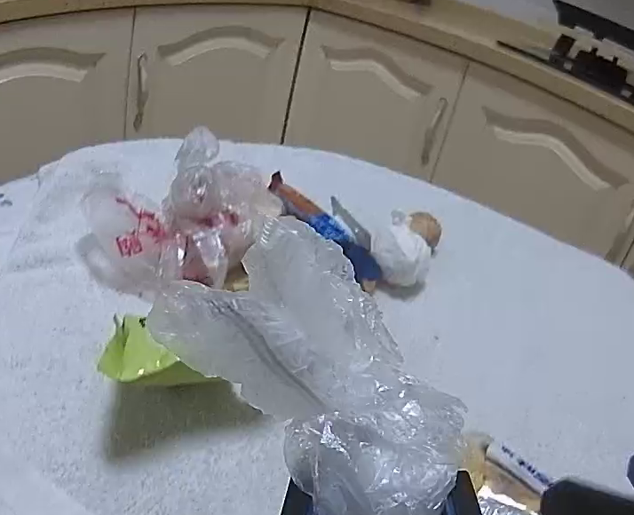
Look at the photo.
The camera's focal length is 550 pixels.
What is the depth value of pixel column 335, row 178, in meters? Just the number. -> 0.399
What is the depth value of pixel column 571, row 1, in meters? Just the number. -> 1.297
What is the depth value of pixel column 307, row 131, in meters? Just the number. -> 1.166
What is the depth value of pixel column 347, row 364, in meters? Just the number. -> 0.119
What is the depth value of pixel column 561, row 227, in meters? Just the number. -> 0.963
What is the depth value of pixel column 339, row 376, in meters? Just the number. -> 0.118
